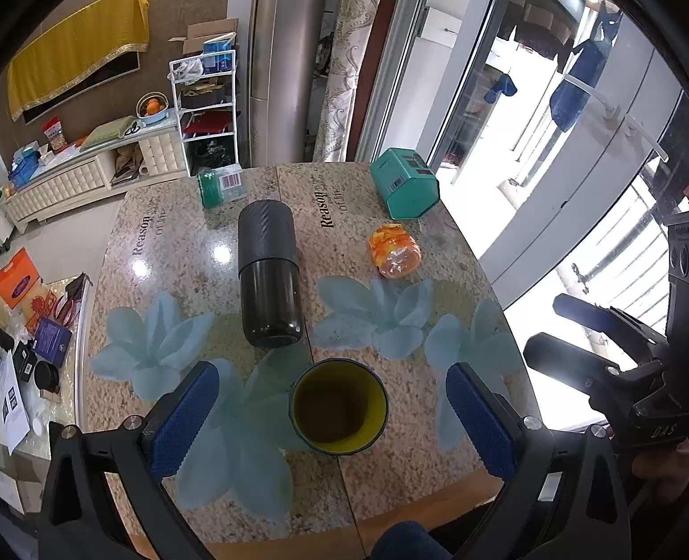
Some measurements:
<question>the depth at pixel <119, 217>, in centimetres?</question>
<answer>~37.4 centimetres.</answer>
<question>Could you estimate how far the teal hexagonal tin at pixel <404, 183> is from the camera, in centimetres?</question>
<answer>~39.9 centimetres.</answer>
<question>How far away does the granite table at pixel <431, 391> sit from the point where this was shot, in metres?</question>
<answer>~0.320 metres.</answer>
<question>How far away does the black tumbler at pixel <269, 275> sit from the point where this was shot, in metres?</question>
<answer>~0.290 metres.</answer>
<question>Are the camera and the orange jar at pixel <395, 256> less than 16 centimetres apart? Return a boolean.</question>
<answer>False</answer>
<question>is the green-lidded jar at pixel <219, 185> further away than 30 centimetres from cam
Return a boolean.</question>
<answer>True</answer>
